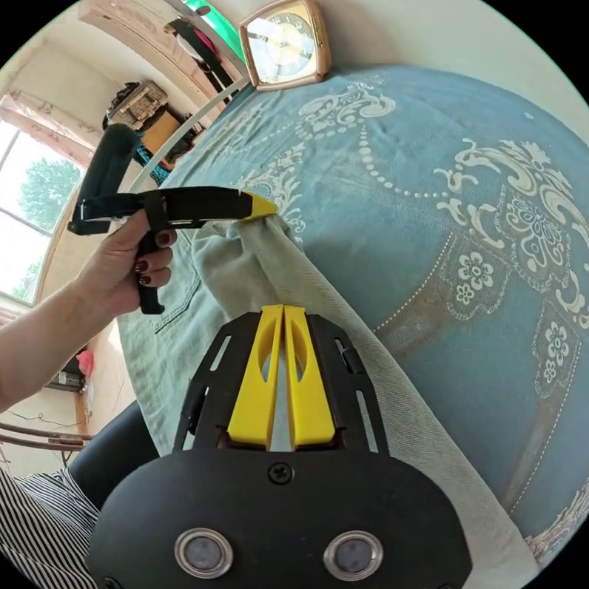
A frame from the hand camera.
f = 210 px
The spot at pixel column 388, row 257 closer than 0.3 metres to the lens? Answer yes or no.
Yes.
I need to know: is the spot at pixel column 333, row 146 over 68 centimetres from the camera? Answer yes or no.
No.
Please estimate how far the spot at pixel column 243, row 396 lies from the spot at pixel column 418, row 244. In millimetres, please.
From the spot at pixel column 243, row 396 to the spot at pixel column 418, row 244 it is 215 millimetres.
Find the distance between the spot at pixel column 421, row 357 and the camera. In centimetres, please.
The distance from the camera to the spot at pixel column 421, row 357 is 16 centimetres.
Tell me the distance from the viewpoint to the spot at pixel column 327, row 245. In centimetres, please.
The distance from the camera to the spot at pixel column 327, row 245 is 24 centimetres.
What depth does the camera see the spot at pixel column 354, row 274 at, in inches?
Looking through the camera, the spot at pixel column 354, row 274 is about 8 inches away.
